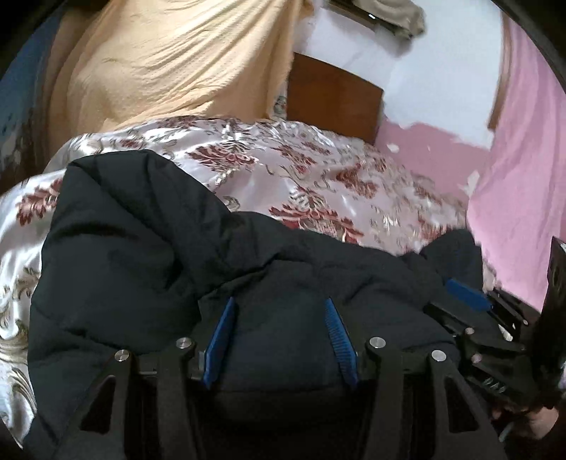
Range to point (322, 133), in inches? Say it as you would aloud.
Forty-five inches
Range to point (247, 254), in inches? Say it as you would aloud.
Five inches
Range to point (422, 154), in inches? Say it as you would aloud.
Forty inches
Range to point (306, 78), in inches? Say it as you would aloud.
Forty-one inches
